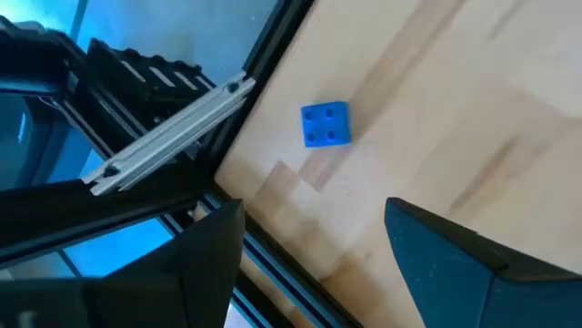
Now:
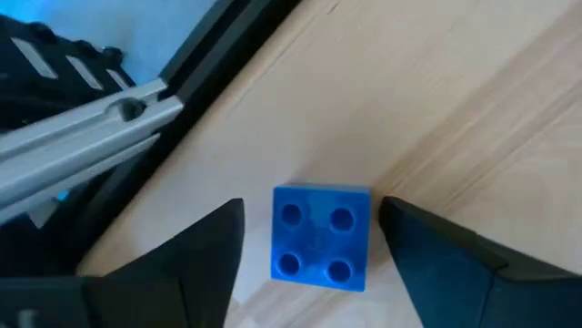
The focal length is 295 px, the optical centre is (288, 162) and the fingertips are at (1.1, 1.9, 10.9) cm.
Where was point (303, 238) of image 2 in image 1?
[315, 124]
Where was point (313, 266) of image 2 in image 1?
[322, 136]
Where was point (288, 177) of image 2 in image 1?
[309, 101]
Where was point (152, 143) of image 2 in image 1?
[243, 102]
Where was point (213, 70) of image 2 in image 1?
[269, 58]
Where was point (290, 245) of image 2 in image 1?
[310, 129]
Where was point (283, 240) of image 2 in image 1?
[307, 127]
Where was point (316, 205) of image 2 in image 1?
[319, 110]
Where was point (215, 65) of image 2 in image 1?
[269, 57]
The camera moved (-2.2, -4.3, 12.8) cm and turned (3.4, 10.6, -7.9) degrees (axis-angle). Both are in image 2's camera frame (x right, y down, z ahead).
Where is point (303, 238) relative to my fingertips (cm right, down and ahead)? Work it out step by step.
Same point in image 1: (315, 124)
Lens distortion: small
With the camera's turn undone = (315, 124) rotated by (-3.4, -10.6, 7.9) degrees = (264, 142)
Disparity in y = 142 - 238 = -96 px
Pixels from centre = 142 - 162 = -20 px
Depth = (focal length * move down - pixels from centre * move ahead) / disparity = (295 * (-4.3) - (-20) * 12.8) / (-96) = (-1268.5 - (-256)) / (-96) = -1012.5 / (-96) = 10.5 cm
Right of the camera = (x - centre x) * depth / focal length = (303 - 288) * 10.5 / 295 = 0.5 cm
Down from the camera = (y - centre y) * depth / focal length = (238 - 162) * 10.5 / 295 = 2.7 cm
Offset = (right, down, depth) - fingertips = (0.5, 2.7, 10.5) - (1.1, 1.9, 10.9) = (-0.6, 0.8, -0.4) cm
If I closed now, would that point be between the fingertips? yes
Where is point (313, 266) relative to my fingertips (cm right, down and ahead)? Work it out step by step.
Same point in image 1: (322, 136)
Lens distortion: small
With the camera's turn undone = (322, 136) rotated by (-3.4, -10.6, 7.9) degrees = (269, 155)
Disparity in y = 155 - 266 = -111 px
Pixels from centre = 155 - 162 = -7 px
Depth = (focal length * move down - pixels from centre * move ahead) / disparity = (295 * (-4.3) - (-7) * 12.8) / (-111) = (-1268.5 - (-89.6)) / (-111) = -1178.9 / (-111) = 10.6 cm
Right of the camera = (x - centre x) * depth / focal length = (313 - 288) * 10.6 / 295 = 0.9 cm
Down from the camera = (y - centre y) * depth / focal length = (266 - 162) * 10.6 / 295 = 3.7 cm
Offset = (right, down, depth) - fingertips = (0.9, 3.7, 10.6) - (1.1, 1.9, 10.9) = (-0.2, 1.8, -0.3) cm
If I closed now, would that point be between the fingertips? maybe
